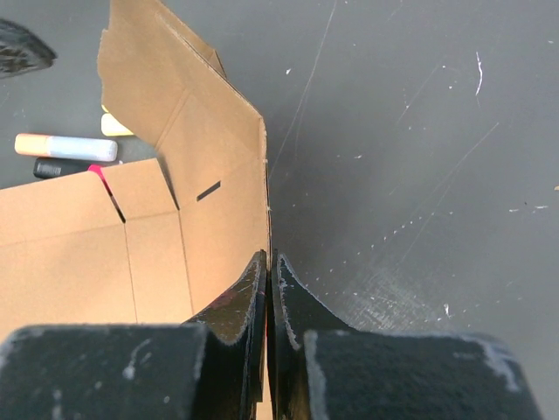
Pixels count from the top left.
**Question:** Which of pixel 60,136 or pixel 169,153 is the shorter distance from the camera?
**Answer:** pixel 169,153

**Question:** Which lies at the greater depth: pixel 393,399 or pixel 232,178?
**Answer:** pixel 232,178

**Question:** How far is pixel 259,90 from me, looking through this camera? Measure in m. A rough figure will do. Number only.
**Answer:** 0.35

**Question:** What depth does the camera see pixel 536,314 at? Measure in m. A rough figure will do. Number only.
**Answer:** 0.29

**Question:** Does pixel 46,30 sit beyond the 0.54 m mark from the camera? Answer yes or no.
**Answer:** no

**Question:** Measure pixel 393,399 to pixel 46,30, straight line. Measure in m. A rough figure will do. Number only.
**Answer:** 0.52

